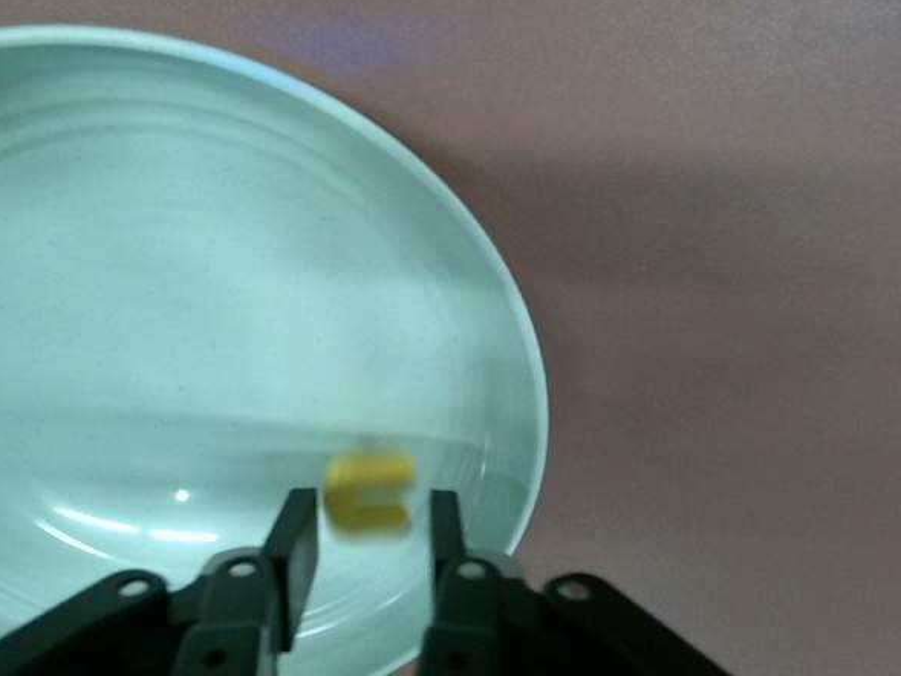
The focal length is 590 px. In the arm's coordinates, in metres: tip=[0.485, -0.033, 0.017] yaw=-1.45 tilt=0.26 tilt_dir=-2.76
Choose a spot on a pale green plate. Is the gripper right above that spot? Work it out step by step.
Pale green plate: pixel (202, 286)
Going straight down, the gripper lands at: (376, 526)
Offset right in the image ≈ -0.042 m
Offset up in the image ≈ 0.067 m
Image right, in the arm's axes = (cos(yaw), sin(yaw)) = (cos(-1.45), sin(-1.45)) = (0.121, -0.993)
Image up, in the arm's axes = (-sin(yaw), cos(yaw)) = (0.993, 0.121)
Move = offset right × image right + offset up × image up = -0.042 × (0.121, -0.993) + 0.067 × (0.993, 0.121) = (0.061, 0.050) m
Goal = tip + move = (0.485, -0.033) + (0.061, 0.050) = (0.546, 0.017) m
Distance to move = √(0.061² + 0.050²) = 0.079 m
Lined up (within 0.02 m)? 0.079 ≥ 0.02, so no
